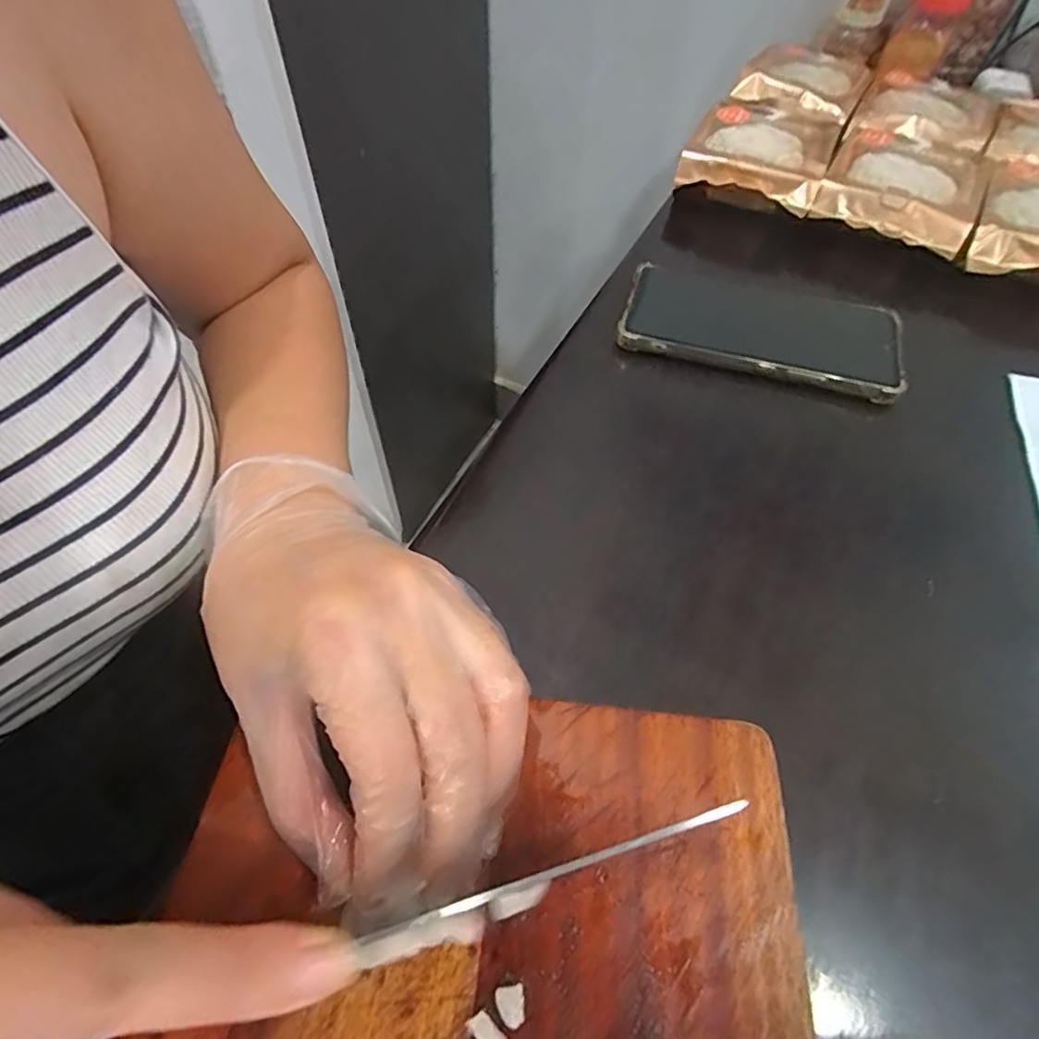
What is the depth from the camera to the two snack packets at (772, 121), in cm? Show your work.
Edges: (809, 47), (735, 202)
True size across the view ≈ 13.9 cm
Size in the image = √((809 - 735)² + (202 - 47)²) = 172 px
Focal length ≈ 590 px
Depth = focal length · true size / size in the image = 590 · 13.9 / 172 = 47.7 cm
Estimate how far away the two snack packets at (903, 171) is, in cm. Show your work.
Edges: (938, 83), (891, 238)
True size across the view ≈ 12.3 cm
Size in the image = √((938 - 891)² + (238 - 83)²) = 162 px
Depth = focal length · true size / size in the image = 590 · 12.3 / 162 = 44.8 cm
